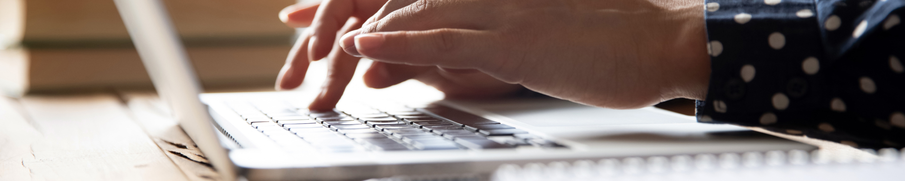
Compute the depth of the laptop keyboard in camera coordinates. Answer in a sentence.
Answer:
Looking through the camera, the laptop keyboard is about 0.301 m away.
